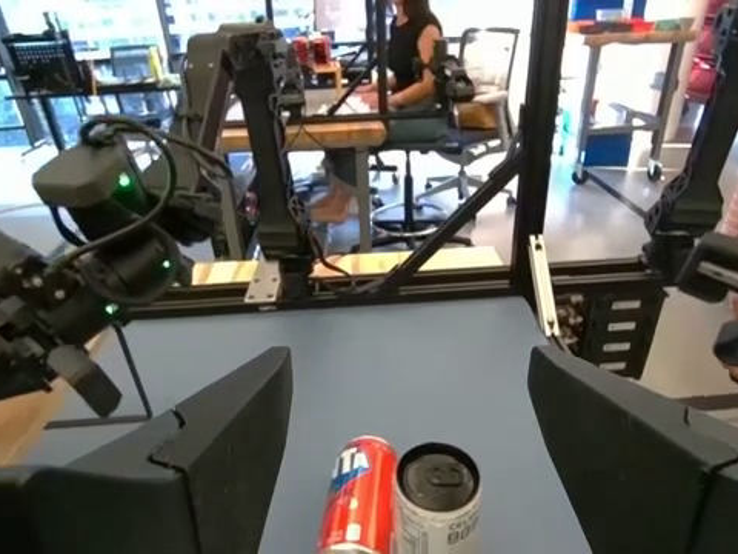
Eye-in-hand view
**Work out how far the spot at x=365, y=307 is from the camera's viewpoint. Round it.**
Approx. 0.77 metres

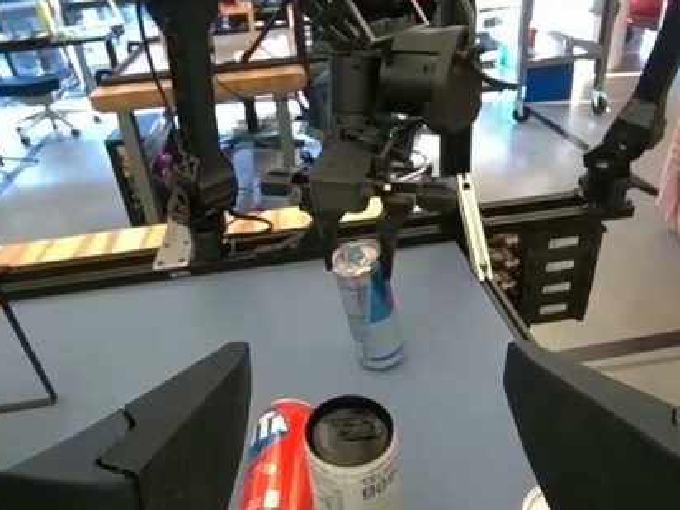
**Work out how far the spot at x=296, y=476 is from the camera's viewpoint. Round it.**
Approx. 0.39 metres

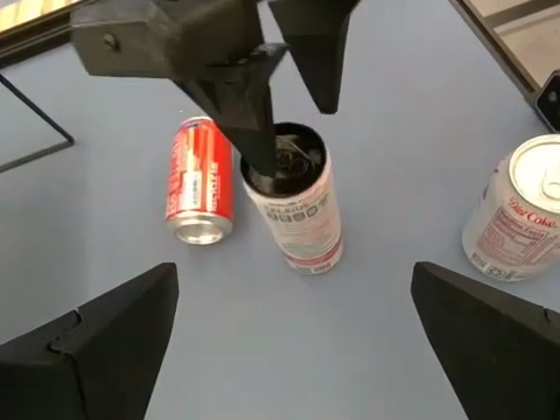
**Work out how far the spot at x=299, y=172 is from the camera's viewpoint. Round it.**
Approx. 0.22 metres

